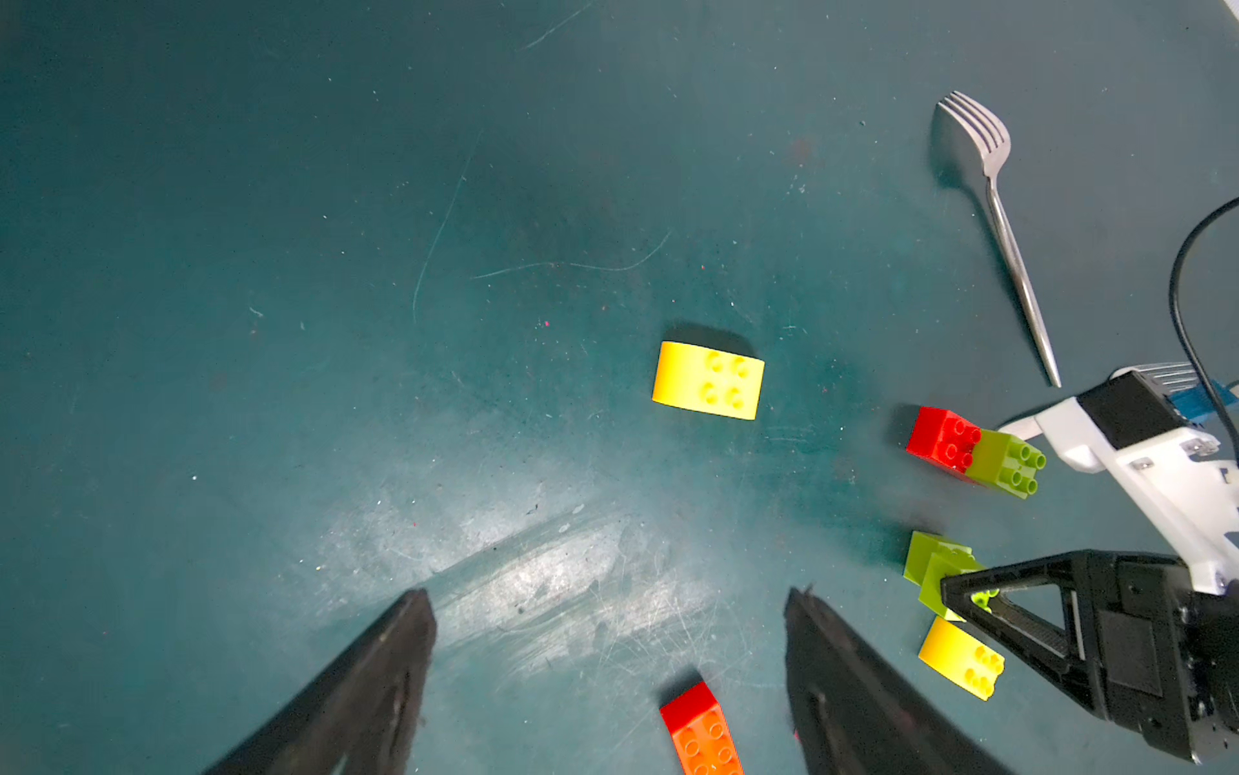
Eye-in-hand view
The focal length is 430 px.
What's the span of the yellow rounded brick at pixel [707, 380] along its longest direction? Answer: It comes to about 2.3in.
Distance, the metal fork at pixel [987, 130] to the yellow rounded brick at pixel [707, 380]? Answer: 9.9in
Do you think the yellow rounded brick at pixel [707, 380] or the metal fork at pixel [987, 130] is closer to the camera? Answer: Closer: the yellow rounded brick
